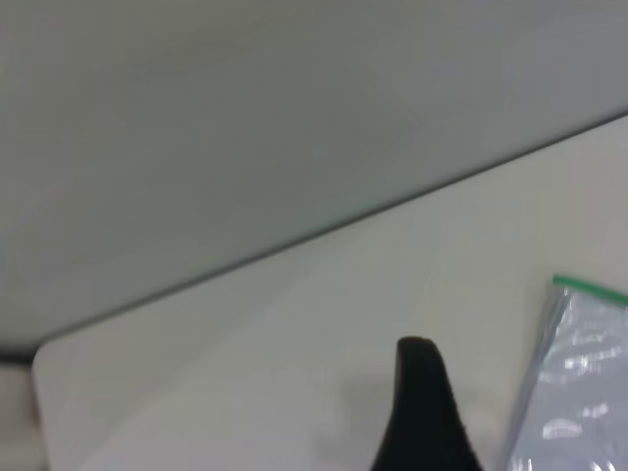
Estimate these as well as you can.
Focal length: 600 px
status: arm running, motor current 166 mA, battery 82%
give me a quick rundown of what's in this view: a pale table sits against a plain grey surface, seen at a tilt. a clear, shiny plastic bag with a green strip along its top lies at the right, and a dark, blurry shape pokes up from the bottom edge.
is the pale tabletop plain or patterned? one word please plain
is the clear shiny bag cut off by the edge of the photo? yes, it runs out of view at the edge of the photo.
Tell me how far into the scene the point at (x=231, y=61) sits, measured from the camera. Around 15.5 in.
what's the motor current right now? the motor current is 166 mA.
Which is nearer in depth, the point at (x=263, y=82) or the point at (x=281, y=275)? The point at (x=263, y=82).
